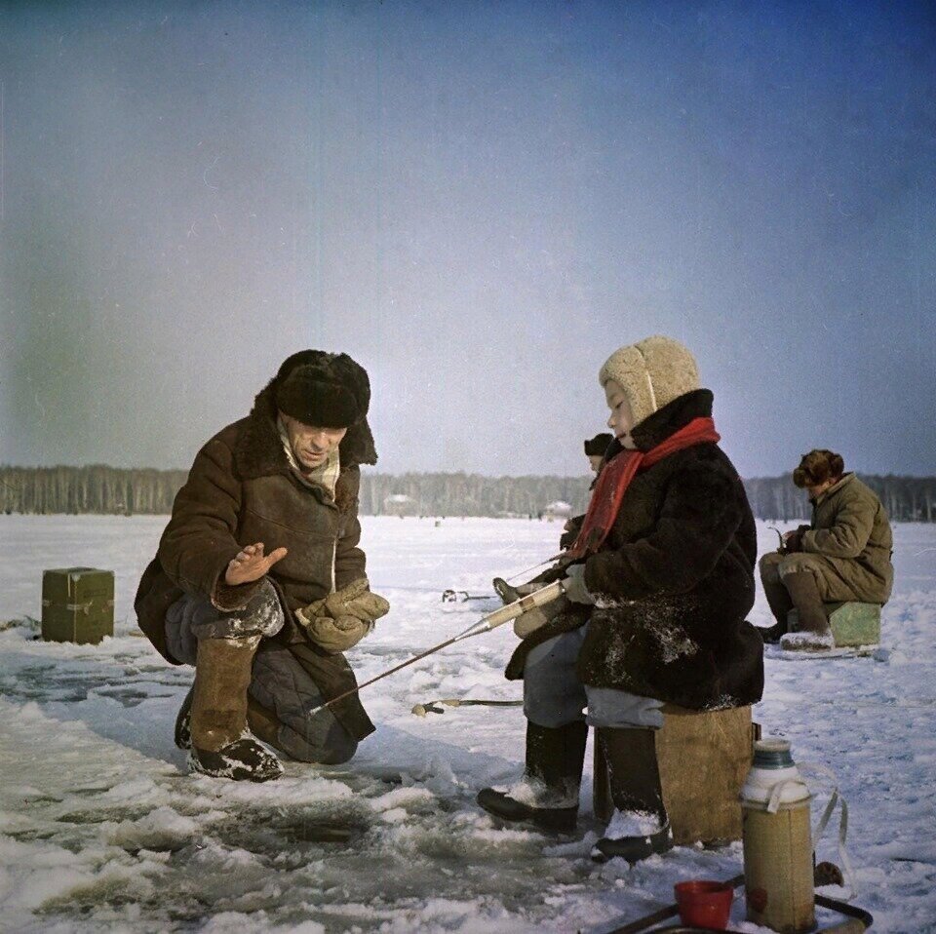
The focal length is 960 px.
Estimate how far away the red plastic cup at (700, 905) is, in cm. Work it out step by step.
Edge pixels: (674, 896), (733, 896)
True size ~ 13.4 cm
Size in pixels = 733 - 674 = 59 px
Distance = focal length * true size / size in pixels = 960 * 13.4 / 59 = 218.0 cm
